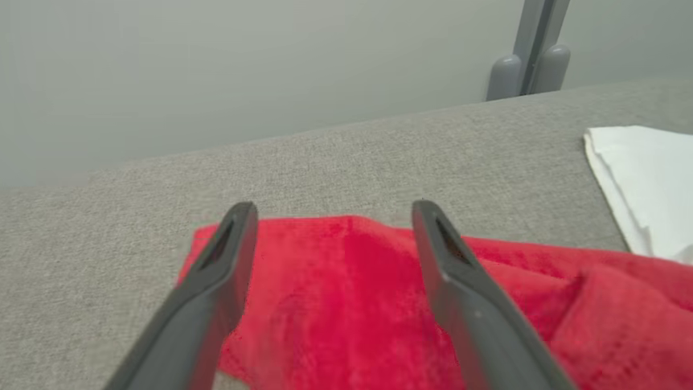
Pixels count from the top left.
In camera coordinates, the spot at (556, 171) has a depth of 8 inches.
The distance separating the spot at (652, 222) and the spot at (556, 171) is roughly 2 inches.
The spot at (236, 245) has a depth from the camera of 3 inches.
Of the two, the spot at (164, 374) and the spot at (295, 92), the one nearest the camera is the spot at (164, 374).
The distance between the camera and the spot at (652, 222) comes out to 6 inches.
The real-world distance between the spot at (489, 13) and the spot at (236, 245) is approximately 19 inches.
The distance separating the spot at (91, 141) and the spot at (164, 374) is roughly 21 inches.
